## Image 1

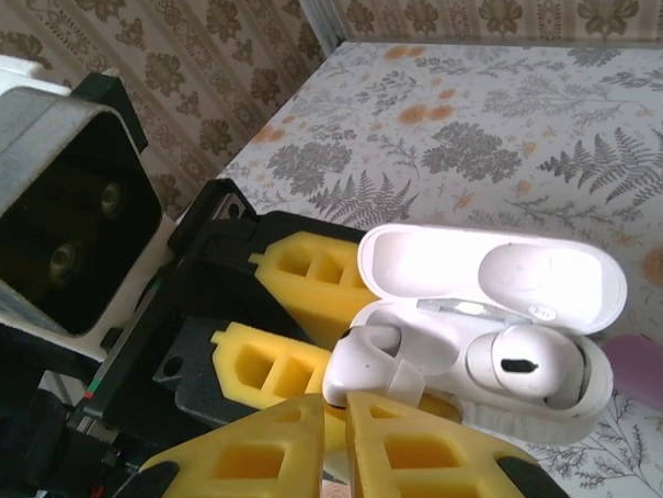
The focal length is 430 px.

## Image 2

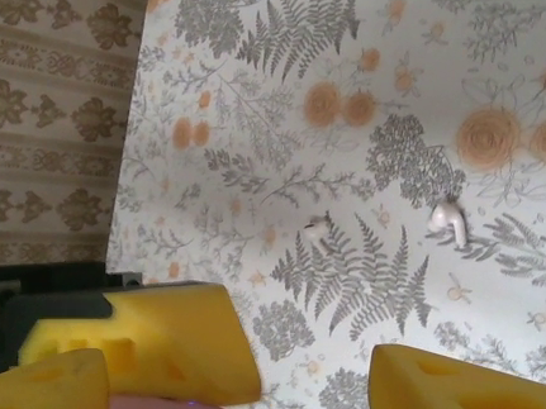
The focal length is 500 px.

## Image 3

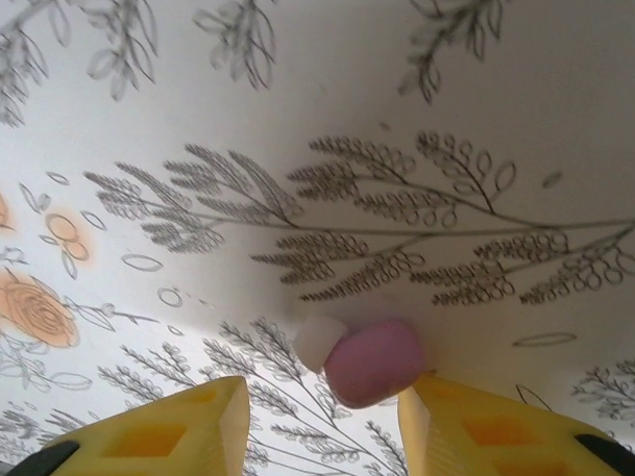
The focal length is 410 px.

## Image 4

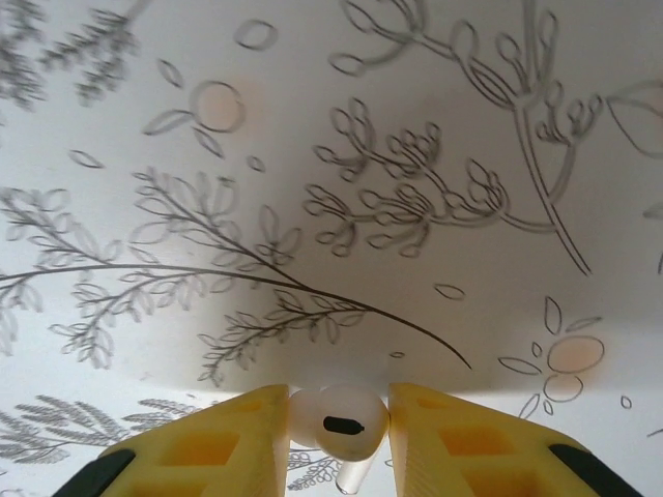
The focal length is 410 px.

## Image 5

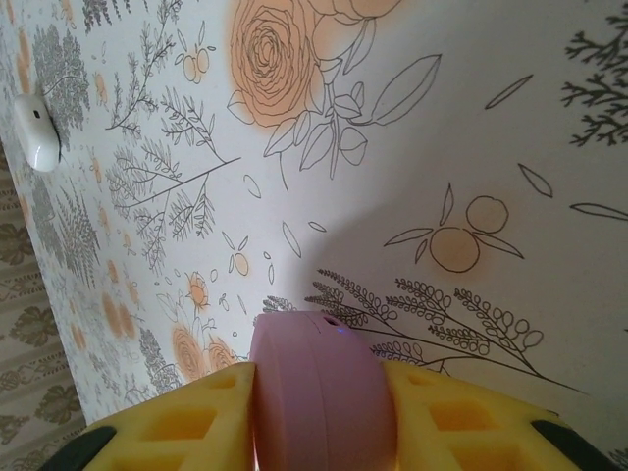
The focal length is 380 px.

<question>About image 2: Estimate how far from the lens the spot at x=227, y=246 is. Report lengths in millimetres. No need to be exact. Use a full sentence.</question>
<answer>The estimated depth of the spot at x=227, y=246 from the camera is 516 millimetres.</answer>
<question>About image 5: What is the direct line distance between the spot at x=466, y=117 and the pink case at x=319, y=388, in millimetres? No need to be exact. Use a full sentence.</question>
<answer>Going straight from the spot at x=466, y=117 to the pink case at x=319, y=388 covers 61 millimetres.</answer>
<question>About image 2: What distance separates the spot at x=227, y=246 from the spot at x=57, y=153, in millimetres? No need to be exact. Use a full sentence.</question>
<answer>The spot at x=227, y=246 and the spot at x=57, y=153 sit about 351 millimetres from each other.</answer>
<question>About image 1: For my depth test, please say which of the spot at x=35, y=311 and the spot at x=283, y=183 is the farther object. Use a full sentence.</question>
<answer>Between the spot at x=35, y=311 and the spot at x=283, y=183, the object deeper in the scene is the spot at x=283, y=183.</answer>
